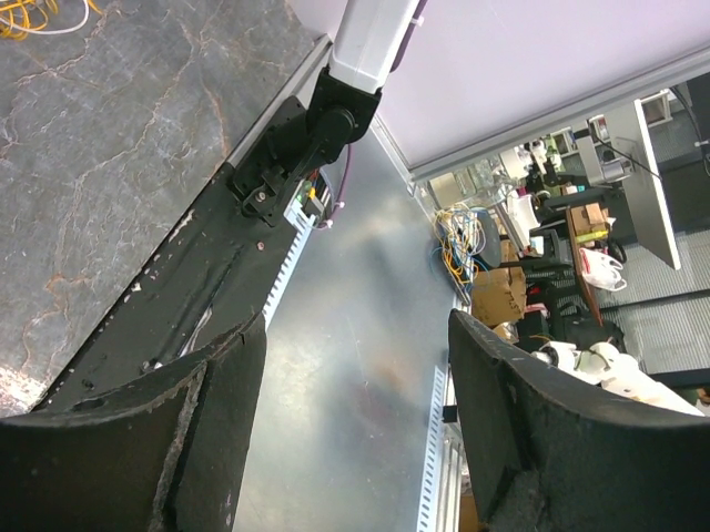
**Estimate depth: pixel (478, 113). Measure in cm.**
73.8

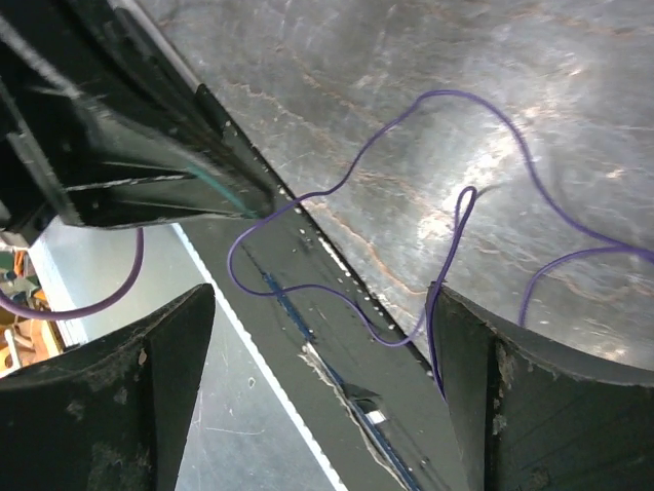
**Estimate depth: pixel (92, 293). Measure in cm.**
55.1

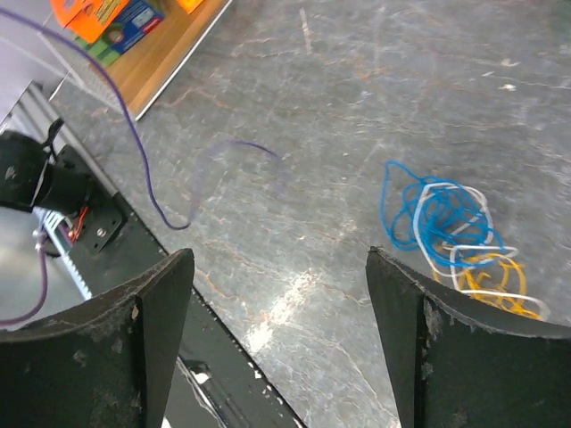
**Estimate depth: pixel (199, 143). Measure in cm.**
44.1

